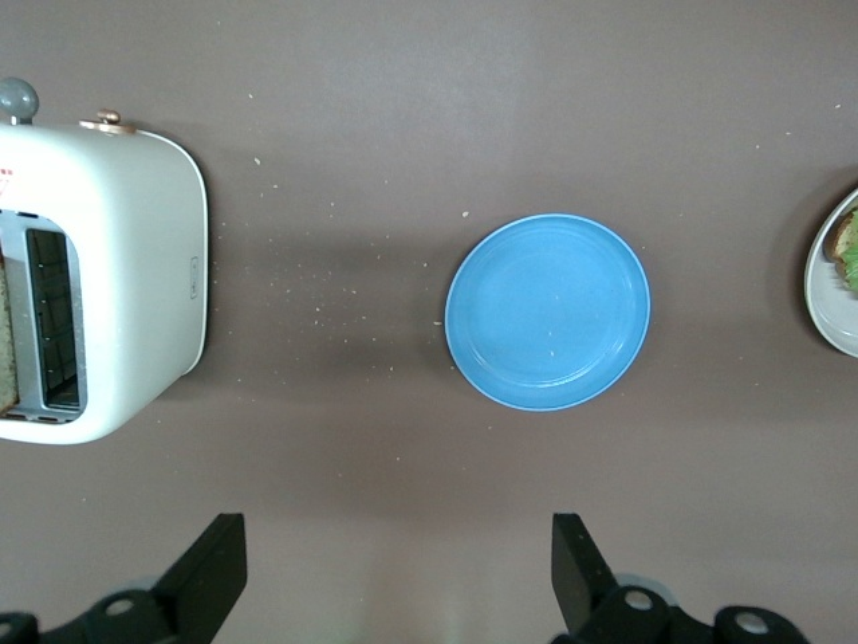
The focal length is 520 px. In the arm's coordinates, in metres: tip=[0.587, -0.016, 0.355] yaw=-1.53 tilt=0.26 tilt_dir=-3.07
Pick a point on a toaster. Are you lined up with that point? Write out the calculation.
Toaster: at (105, 218)
Spot straight below the gripper: (418, 265)
Offset right in the image ≈ -0.198 m
Offset up in the image ≈ 0.072 m
Image right, in the arm's axes = (cos(yaw), sin(yaw)) = (cos(-1.53), sin(-1.53)) = (0.041, -0.999)
Image up, in the arm's axes = (-sin(yaw), cos(yaw)) = (0.999, 0.041)
Move = offset right × image right + offset up × image up = -0.198 × (0.041, -0.999) + 0.072 × (0.999, 0.041) = (0.064, 0.201) m
New position = tip + move = (0.587, -0.016) + (0.064, 0.201) = (0.651, 0.185) m
Distance to move = √(0.064² + 0.201²) = 0.211 m
Lined up (within 0.02 m)? 0.211 ≥ 0.02, so no
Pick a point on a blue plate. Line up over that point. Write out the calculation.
Blue plate: at (546, 321)
Spot straight below the gripper: (418, 265)
Offset right in the image ≈ 0.127 m
Offset up in the image ≈ -0.058 m
Image right, in the arm's axes = (cos(yaw), sin(yaw)) = (cos(-1.53), sin(-1.53)) = (0.041, -0.999)
Image up, in the arm's axes = (-sin(yaw), cos(yaw)) = (0.999, 0.041)
Move = offset right × image right + offset up × image up = 0.127 × (0.041, -0.999) + (-0.058) × (0.999, 0.041) = (-0.053, -0.129) m
New position = tip + move = (0.587, -0.016) + (-0.053, -0.129) = (0.534, -0.145) m
Distance to move = √((-0.053)² + (-0.129)²) = 0.139 m
Already lined up (within 0.02 m)? 0.139 ≥ 0.02, so no
